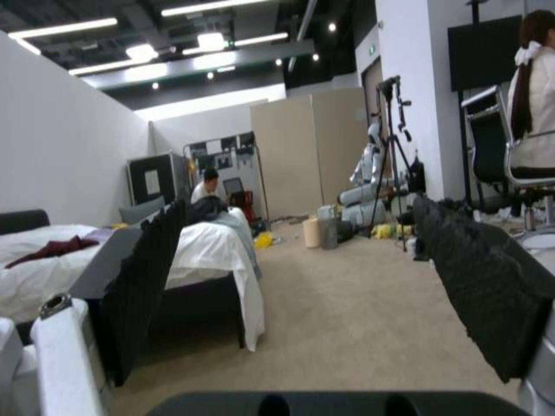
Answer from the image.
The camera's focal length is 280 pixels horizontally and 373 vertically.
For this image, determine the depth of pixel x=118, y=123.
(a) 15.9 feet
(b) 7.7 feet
(a) 15.9 feet
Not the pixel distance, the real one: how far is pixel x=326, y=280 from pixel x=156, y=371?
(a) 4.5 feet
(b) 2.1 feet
(a) 4.5 feet
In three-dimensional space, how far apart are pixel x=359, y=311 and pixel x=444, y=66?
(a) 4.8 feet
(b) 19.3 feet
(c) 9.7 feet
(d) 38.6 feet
(c) 9.7 feet
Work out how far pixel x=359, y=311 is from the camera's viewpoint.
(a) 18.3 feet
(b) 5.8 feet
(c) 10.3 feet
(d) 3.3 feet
(b) 5.8 feet
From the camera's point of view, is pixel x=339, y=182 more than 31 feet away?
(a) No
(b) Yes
(a) No
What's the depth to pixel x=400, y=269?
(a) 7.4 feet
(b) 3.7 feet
(a) 7.4 feet
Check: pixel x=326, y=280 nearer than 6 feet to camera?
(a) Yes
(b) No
(b) No
